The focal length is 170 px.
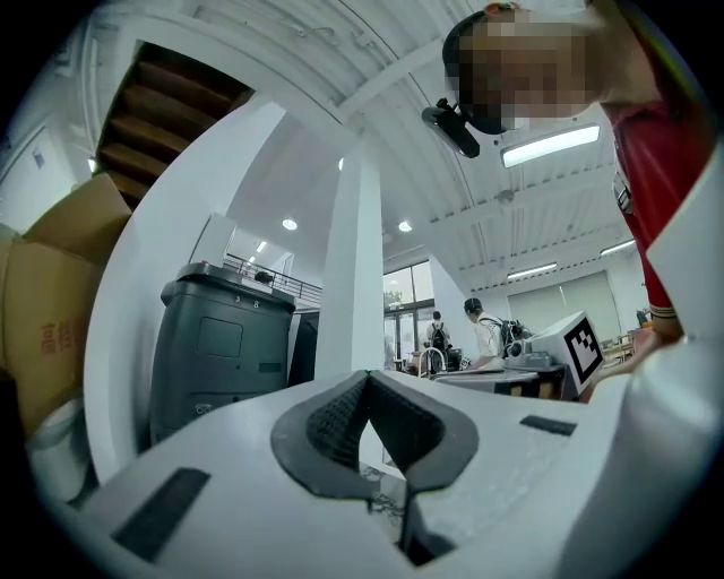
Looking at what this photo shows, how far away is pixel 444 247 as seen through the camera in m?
2.803

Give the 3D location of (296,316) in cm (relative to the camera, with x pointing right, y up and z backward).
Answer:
(-44.7, -19.5, -109.0)

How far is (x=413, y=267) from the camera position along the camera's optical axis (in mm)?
6618

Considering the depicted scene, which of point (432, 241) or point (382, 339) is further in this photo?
point (432, 241)

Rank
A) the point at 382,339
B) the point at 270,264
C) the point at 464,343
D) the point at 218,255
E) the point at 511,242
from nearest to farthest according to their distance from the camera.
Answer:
the point at 382,339 < the point at 218,255 < the point at 511,242 < the point at 464,343 < the point at 270,264

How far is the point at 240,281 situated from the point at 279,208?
3.362 meters

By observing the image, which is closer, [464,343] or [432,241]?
[432,241]

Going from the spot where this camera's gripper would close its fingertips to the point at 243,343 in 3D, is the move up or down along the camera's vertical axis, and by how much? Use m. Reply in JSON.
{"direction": "down", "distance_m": 0.159}

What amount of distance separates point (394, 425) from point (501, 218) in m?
3.170

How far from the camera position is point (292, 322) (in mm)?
1084

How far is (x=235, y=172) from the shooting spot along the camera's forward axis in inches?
55.26

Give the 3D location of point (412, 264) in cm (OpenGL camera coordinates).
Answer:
(188.5, 89.3, -647.6)

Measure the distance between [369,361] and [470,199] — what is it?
7.854 feet

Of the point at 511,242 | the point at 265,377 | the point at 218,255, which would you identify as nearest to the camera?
the point at 265,377

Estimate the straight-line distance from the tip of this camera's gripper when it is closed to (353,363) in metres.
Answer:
0.543

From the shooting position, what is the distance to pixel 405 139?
4.446 ft

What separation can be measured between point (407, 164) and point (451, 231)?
1234 millimetres

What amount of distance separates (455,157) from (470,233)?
57.13 inches

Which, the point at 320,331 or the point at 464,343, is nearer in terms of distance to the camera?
the point at 320,331

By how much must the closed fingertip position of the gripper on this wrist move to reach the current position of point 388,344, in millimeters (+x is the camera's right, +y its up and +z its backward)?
(251, -550, -1618)

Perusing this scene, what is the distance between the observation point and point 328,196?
290.6 cm

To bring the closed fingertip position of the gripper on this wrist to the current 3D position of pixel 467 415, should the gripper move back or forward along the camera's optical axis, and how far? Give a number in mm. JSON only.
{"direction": "back", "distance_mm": 63}

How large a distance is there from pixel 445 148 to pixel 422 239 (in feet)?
4.631

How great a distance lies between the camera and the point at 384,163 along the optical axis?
1580 millimetres

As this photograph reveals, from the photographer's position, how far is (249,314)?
59.5 centimetres

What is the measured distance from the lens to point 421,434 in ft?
0.186

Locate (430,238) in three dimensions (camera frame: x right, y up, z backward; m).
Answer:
(1.074, 0.791, -2.602)
